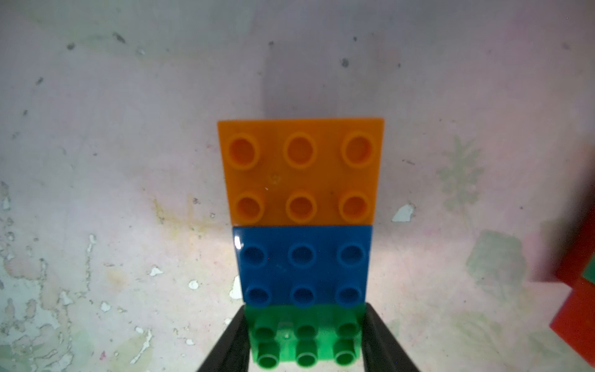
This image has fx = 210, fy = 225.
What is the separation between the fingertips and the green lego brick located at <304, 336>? 1.6 cm
